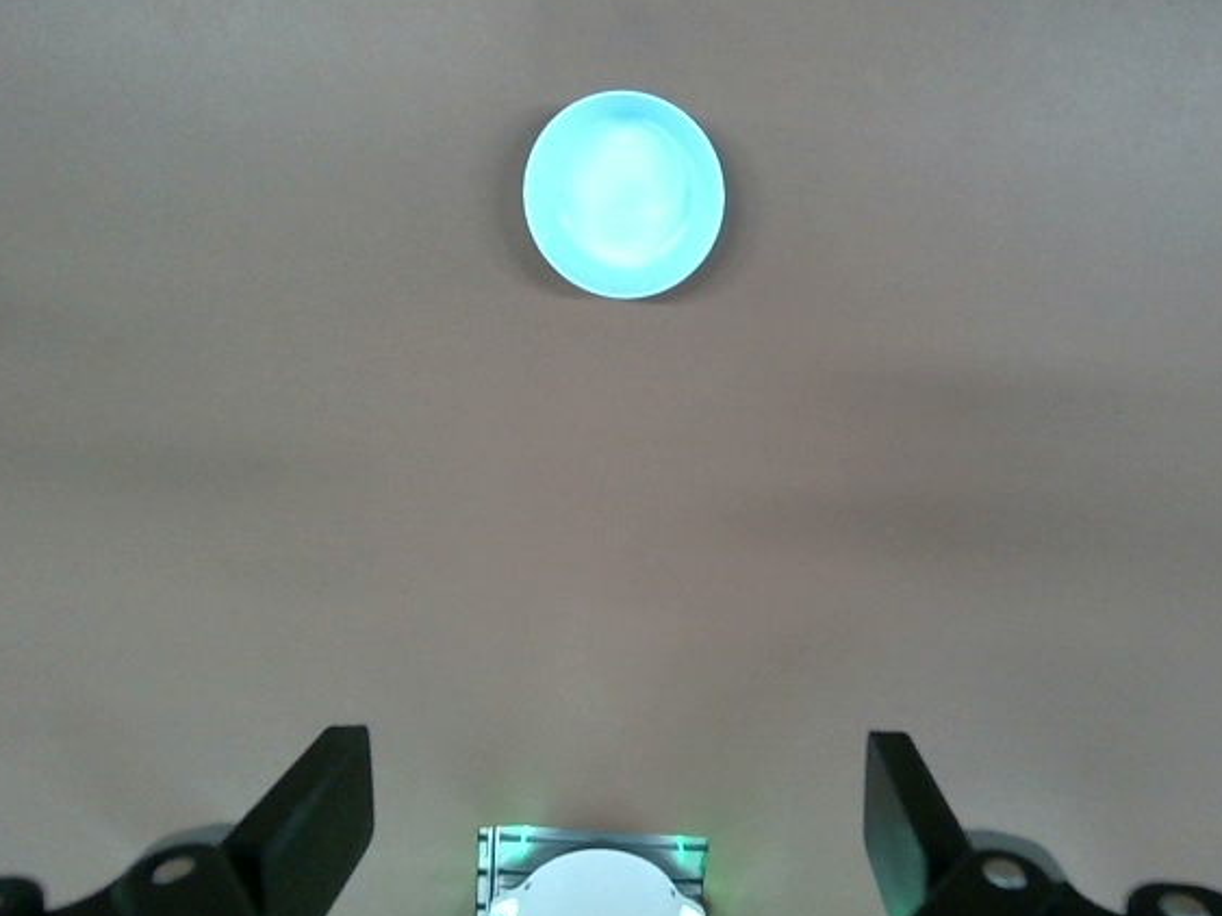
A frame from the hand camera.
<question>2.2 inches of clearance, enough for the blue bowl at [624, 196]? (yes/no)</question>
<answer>No.</answer>
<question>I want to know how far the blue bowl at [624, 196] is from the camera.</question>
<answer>The blue bowl at [624, 196] appears at a camera distance of 536 millimetres.</answer>
